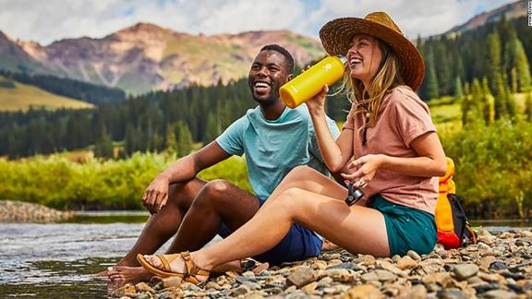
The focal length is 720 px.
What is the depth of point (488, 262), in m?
4.658
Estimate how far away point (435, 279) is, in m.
3.592
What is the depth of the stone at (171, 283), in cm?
482.8
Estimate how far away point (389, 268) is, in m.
4.129
